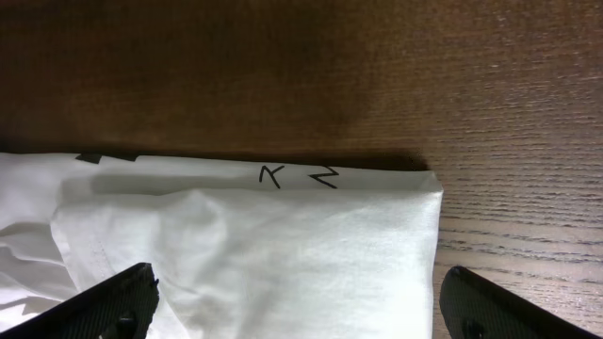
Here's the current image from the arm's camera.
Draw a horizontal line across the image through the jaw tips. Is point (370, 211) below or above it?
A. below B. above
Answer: B.
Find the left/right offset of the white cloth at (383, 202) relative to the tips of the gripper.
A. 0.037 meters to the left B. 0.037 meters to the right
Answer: B.
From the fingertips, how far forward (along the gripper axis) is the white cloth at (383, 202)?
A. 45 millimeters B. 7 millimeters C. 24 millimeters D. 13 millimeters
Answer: A.
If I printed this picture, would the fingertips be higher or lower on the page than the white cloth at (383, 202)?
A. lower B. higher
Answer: A.
